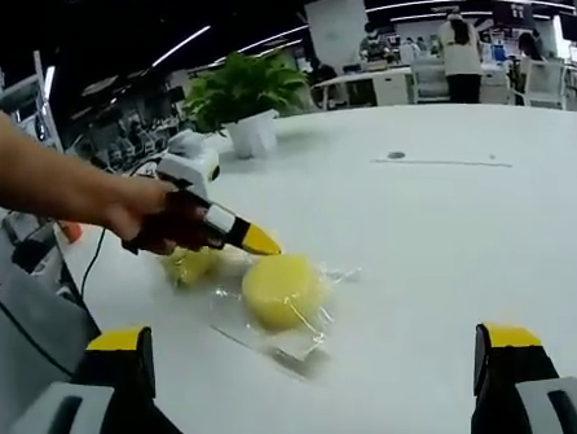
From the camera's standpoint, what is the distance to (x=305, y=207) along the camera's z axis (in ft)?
1.523

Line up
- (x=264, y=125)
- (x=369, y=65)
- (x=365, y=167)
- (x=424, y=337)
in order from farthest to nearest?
(x=369, y=65), (x=264, y=125), (x=365, y=167), (x=424, y=337)

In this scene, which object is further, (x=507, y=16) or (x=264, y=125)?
(x=507, y=16)

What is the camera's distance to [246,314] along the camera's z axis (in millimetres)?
294

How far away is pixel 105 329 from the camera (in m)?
0.324

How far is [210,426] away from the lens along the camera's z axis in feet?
0.595

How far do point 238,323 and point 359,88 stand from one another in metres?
3.570

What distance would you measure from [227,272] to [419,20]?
6.604 meters

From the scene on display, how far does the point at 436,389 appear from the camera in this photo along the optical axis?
0.158m

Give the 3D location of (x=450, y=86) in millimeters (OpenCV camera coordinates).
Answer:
(1520, -1252, 2036)

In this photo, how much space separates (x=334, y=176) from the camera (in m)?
0.540

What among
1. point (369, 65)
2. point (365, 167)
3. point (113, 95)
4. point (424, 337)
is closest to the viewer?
point (424, 337)

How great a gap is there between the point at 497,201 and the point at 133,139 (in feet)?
19.515

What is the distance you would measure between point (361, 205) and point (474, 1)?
6.666 metres

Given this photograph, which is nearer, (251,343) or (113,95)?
(251,343)

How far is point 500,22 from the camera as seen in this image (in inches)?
63.90

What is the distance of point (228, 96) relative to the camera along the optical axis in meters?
0.704

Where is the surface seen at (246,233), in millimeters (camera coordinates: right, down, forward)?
(-49, 19, 313)

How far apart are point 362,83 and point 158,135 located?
12.689ft

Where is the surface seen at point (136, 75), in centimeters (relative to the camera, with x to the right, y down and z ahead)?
(-329.0, -291.4, 453.9)

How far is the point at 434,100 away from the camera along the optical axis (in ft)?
8.378

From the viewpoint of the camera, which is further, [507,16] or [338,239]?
[507,16]

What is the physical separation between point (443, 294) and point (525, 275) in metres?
0.102
